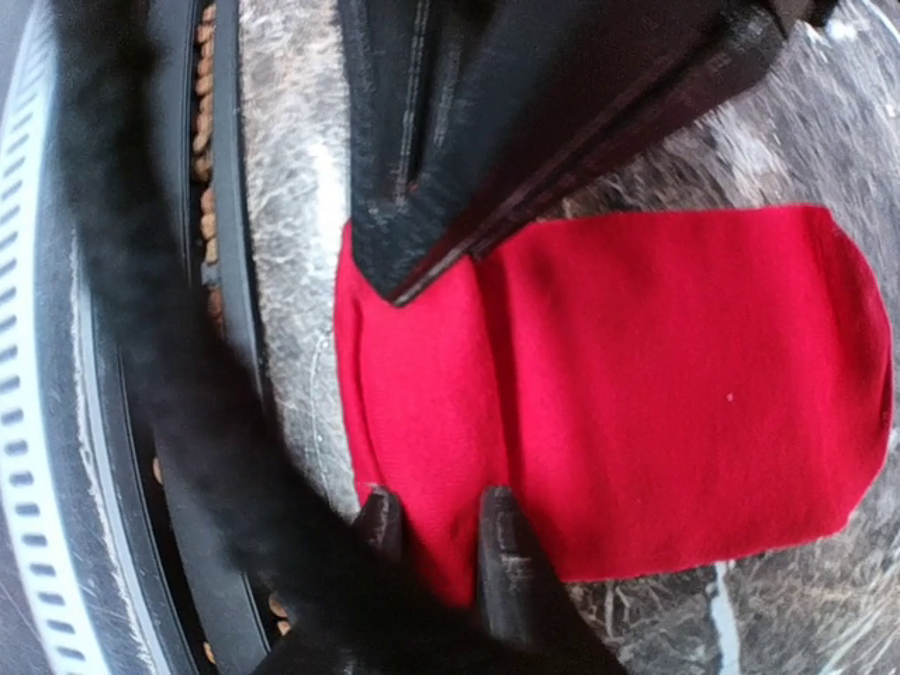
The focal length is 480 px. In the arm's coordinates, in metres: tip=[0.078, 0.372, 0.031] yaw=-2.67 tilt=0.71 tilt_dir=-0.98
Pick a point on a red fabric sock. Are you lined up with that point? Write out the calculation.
Red fabric sock: at (670, 378)
Spot straight below the gripper: (448, 495)
Gap right in the picture: about 0.048 m
Gap up in the picture: about 0.023 m
Picture right, in the arm's axes = (cos(yaw), sin(yaw)) = (cos(-2.67), sin(-2.67)) = (-0.891, -0.454)
Picture up, in the arm's axes = (-sin(yaw), cos(yaw)) = (0.454, -0.891)
Move = gap right * picture right + gap up * picture up = 0.048 * (-0.891, -0.454) + 0.023 * (0.454, -0.891) = (-0.032, -0.042) m
Target = tip + move = (0.078, 0.372) + (-0.032, -0.042) = (0.046, 0.330) m
Length of the move = sqrt((-0.032)^2 + (-0.042)^2) = 0.053 m
Lined up (within 0.02 m)? 0.053 >= 0.02, so no
